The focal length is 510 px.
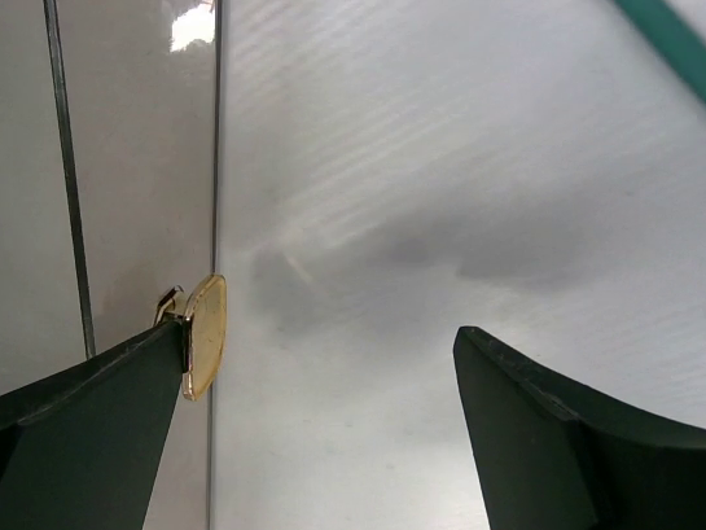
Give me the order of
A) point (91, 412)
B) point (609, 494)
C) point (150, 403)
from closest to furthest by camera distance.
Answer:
point (609, 494), point (91, 412), point (150, 403)

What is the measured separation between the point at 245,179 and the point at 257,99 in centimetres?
2.7

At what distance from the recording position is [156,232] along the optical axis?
18.5cm

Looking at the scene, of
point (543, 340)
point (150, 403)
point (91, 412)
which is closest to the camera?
point (91, 412)

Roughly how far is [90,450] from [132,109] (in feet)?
0.388

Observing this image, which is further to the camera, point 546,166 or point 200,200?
point 200,200

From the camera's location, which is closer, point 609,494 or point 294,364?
point 609,494

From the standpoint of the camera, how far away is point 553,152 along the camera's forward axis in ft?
0.479

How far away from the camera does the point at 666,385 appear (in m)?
0.167

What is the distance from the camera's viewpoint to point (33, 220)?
0.196 metres

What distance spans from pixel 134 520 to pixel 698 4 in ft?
0.594

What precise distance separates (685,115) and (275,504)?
0.716ft

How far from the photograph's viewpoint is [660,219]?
0.147 m

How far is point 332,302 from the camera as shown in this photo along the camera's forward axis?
0.595 feet

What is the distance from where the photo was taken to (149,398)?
4.73 inches

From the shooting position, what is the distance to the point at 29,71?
17.0cm

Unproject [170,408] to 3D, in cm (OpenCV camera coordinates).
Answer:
(-5.0, 3.9, 13.4)

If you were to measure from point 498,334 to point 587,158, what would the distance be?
63mm

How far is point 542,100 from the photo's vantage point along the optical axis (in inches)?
5.56

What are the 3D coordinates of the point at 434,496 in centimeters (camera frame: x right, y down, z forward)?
(3.4, 9.7, 20.9)

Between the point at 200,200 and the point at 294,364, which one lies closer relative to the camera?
the point at 200,200

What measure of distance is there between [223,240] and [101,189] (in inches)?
1.94

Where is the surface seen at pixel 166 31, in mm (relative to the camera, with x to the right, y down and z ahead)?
(-58, -72, 155)
